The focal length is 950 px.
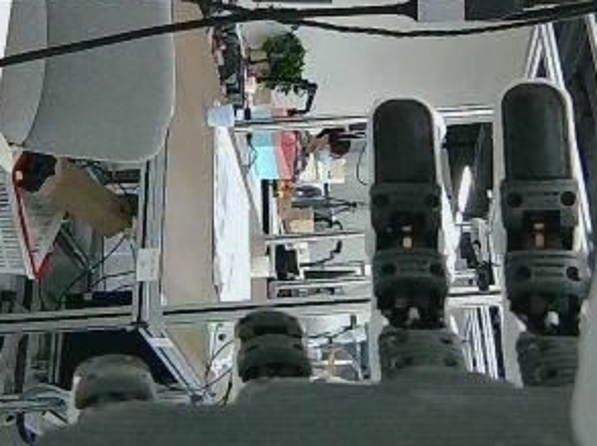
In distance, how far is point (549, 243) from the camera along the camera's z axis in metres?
0.205

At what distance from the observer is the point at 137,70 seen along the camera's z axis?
1.800 m

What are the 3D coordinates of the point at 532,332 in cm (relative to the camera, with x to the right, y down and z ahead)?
(4.8, 2.3, 19.8)

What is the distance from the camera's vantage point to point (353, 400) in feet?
0.331

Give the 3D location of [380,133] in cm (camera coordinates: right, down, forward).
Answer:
(1.9, -2.1, 22.2)

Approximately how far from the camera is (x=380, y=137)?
0.726 ft

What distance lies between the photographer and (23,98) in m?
1.720

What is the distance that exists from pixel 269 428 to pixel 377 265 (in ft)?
0.395

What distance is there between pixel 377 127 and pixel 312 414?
0.434 feet

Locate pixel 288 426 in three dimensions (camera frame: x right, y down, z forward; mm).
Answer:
(-1, 20, 95)

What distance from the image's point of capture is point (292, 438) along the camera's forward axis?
9.3cm

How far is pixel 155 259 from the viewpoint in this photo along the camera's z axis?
219.2cm

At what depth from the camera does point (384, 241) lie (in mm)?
214

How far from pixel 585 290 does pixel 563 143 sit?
0.036 meters

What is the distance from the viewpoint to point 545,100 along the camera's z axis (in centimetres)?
21.5
